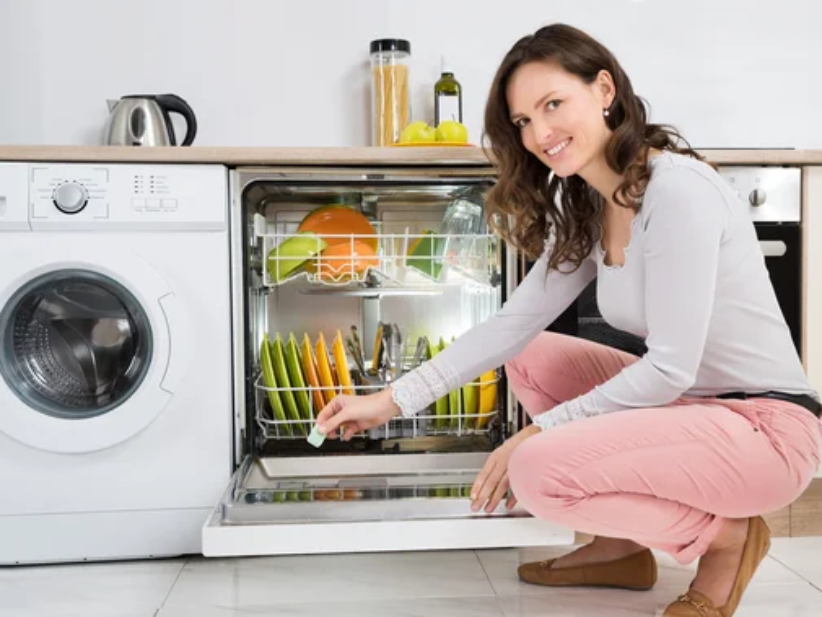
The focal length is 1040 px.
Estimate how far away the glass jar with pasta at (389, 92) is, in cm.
288.3
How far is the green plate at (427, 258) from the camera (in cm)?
261.7
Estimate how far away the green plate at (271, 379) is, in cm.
238.5
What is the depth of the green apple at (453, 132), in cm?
249.8
